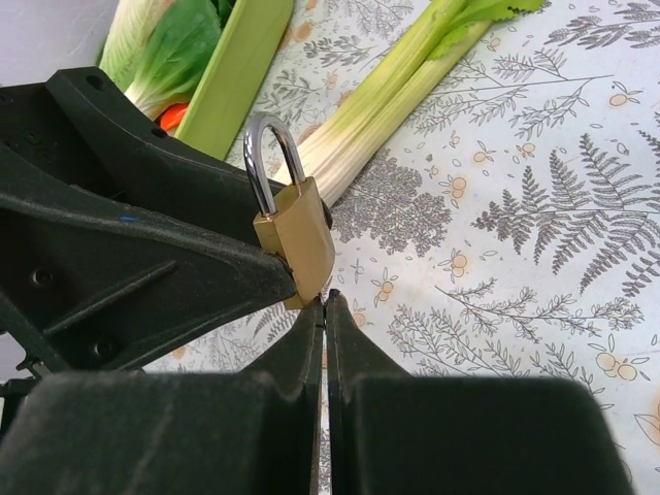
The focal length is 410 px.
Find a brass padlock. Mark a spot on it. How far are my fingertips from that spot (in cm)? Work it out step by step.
Where the fingertips would meet: at (326, 304), depth ≈ 14.9 cm
Brass padlock: at (292, 229), depth ≈ 12.2 cm
Forward = object depth − fingertip depth = 12.2 − 14.9 = -2.7 cm
Right of the fingertips ≈ -1.0 cm
Down from the fingertips ≈ -2.6 cm
Straight-line distance = √(forward² + right² + down²) = √((-2.7)² + (-1.0)² + (-2.6)²) = 3.9 cm
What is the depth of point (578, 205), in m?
0.249
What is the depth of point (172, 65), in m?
0.462
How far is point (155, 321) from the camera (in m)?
0.132
